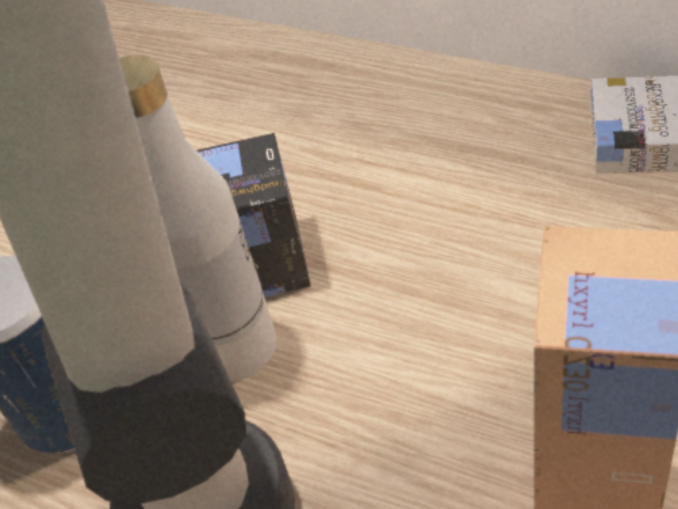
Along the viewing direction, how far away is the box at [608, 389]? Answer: 40.8 cm.
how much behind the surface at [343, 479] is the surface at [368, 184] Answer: 16.6 cm.
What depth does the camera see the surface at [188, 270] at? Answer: 56.8 cm.
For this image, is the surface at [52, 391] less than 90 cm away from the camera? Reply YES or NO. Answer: YES.
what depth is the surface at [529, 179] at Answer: 73.5 cm.
